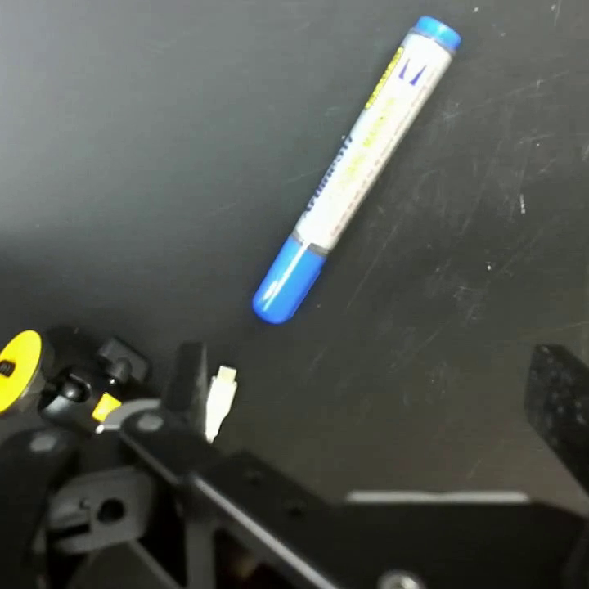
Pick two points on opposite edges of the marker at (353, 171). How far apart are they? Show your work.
Real size ≈ 1.9 cm
Endpoints: (333, 159), (374, 184)
Size in pixels = √((374 - 333)² + (184 - 159)²) = 48 px
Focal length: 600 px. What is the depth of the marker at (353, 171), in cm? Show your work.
Depth = focal length × real size / size in pixels = 600 × 1.9 / 48 = 23.8 cm
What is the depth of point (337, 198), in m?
0.237
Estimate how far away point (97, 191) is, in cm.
24.3
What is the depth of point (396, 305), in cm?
27.5
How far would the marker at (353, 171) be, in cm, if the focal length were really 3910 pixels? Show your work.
Depth = focal length × real size / size in pixels = 3910 × 1.9 / 48 = 154.8 cm
